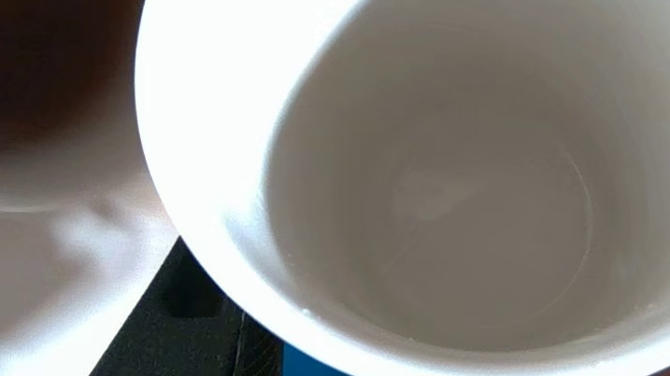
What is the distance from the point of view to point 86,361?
9.07 inches

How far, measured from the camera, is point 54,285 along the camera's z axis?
221 mm

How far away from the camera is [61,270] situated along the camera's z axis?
0.22 m

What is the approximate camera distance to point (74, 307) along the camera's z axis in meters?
0.23

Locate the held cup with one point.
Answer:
(491,196)

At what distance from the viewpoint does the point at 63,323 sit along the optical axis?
0.738ft
